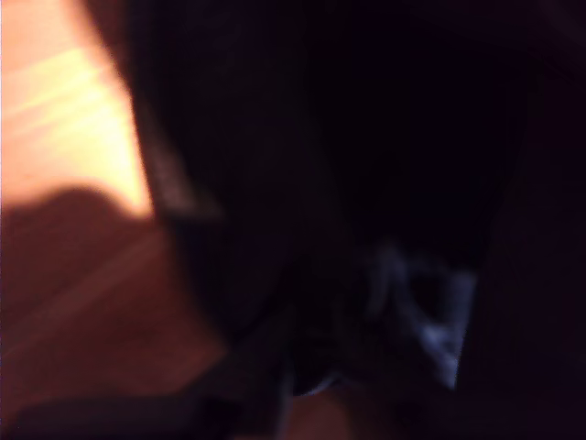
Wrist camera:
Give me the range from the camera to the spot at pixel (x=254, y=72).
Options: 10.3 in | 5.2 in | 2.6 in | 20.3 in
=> 5.2 in
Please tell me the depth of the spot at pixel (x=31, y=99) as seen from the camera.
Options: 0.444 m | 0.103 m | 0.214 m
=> 0.103 m
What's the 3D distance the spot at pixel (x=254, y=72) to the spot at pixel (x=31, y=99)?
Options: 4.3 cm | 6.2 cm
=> 6.2 cm
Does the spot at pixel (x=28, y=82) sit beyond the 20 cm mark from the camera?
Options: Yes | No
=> No
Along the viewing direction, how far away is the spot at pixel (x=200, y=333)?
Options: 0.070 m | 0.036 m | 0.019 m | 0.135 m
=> 0.135 m
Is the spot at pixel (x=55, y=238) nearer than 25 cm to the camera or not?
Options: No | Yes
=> Yes
